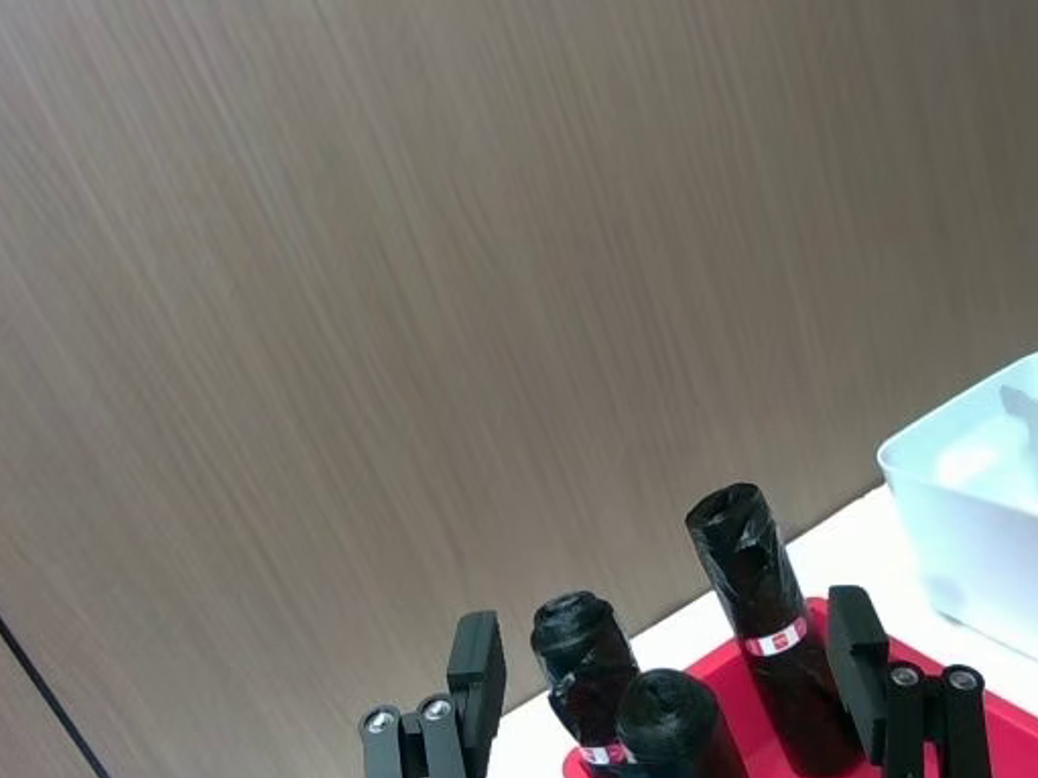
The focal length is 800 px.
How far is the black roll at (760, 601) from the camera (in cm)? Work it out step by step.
True size ≈ 16.3 cm
Opposite edges: (717, 490), (829, 774)
Apparent size = √((829 − 717)² + (774 − 490)²) = 305 px
Depth = focal length × true size / apparent size = 800 × 16.3 / 305 = 42.8 cm
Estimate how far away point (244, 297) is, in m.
0.47
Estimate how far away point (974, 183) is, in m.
0.71
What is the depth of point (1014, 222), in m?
0.73
